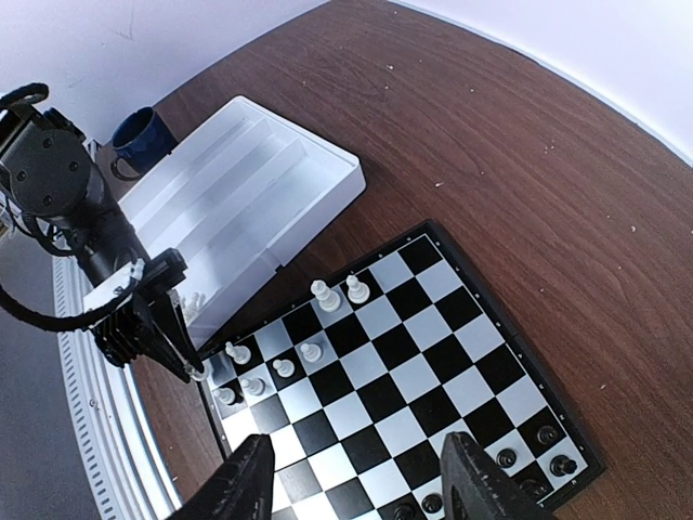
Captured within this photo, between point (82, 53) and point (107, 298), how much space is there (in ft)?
2.211

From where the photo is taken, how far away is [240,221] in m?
0.426

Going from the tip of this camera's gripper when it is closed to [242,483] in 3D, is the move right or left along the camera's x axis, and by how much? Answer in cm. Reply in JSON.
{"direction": "left", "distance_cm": 2.6}

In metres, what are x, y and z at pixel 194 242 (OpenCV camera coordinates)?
(-0.187, -0.018, 0.409)

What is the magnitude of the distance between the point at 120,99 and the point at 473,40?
2.366ft

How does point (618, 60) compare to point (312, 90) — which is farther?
point (312, 90)

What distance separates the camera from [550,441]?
0.233 metres

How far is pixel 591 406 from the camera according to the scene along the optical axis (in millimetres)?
249

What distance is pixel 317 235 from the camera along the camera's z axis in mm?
394

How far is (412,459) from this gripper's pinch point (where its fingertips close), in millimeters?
196

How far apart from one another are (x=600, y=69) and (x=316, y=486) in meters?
0.611

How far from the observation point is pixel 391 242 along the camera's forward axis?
351 mm

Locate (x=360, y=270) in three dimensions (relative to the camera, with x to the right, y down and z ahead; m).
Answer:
(0.007, 0.012, 0.344)

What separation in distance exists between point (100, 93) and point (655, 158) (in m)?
0.989

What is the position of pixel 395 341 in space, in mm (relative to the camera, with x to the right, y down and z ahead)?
(37, 71, 304)

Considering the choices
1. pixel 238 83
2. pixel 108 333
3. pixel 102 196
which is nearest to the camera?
pixel 108 333

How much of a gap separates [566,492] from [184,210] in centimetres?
52.4

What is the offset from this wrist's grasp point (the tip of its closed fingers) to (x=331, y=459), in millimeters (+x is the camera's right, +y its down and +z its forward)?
(-18, 109, 174)

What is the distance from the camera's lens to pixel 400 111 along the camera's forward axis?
46.3 centimetres

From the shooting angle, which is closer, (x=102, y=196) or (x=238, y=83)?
(x=102, y=196)

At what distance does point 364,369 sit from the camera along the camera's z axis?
298mm

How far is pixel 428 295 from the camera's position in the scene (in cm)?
31.7

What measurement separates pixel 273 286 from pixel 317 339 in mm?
88

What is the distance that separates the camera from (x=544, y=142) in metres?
0.387

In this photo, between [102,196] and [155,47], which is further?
[155,47]

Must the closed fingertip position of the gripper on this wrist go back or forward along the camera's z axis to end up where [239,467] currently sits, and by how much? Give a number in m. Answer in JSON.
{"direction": "back", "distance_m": 0.019}

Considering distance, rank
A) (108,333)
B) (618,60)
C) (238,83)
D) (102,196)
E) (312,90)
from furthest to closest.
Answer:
(238,83) → (312,90) → (618,60) → (102,196) → (108,333)
